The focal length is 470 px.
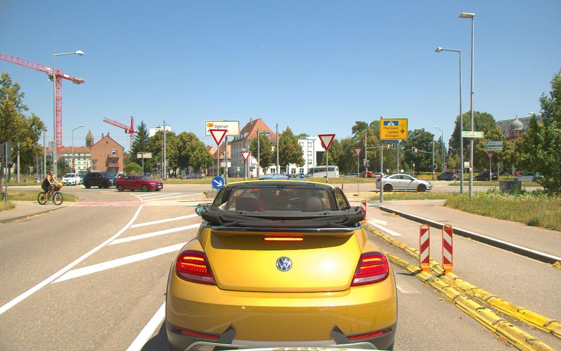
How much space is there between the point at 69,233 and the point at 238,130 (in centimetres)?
1350

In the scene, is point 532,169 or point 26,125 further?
point 26,125

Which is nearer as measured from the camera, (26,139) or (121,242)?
(121,242)

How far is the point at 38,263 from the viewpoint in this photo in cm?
857

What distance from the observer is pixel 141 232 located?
41.3ft

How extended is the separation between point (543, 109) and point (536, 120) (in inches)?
29.4

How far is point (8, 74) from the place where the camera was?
35.8 m

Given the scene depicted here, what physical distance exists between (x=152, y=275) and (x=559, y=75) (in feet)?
78.0

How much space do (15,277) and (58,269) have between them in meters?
0.72

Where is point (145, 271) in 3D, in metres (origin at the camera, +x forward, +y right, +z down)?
(7.36, -2.18, 1.47)

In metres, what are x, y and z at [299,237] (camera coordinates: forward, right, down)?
(3.50, 0.10, 0.46)

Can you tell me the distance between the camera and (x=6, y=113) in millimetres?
34313

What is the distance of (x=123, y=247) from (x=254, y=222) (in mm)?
7255

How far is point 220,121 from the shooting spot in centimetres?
2544

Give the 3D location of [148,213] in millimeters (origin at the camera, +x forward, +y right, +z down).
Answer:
(19391, -5629, 1576)

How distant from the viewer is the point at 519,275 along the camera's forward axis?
7.37 meters

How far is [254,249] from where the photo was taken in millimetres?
3403

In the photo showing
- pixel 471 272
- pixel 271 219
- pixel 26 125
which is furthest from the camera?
pixel 26 125

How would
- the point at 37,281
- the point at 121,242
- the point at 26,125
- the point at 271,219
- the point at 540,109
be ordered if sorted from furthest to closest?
the point at 26,125 → the point at 540,109 → the point at 121,242 → the point at 37,281 → the point at 271,219

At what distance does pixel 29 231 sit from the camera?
1400 cm

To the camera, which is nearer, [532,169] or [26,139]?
[532,169]

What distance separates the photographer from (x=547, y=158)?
2323 centimetres

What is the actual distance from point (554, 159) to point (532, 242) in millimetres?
16515
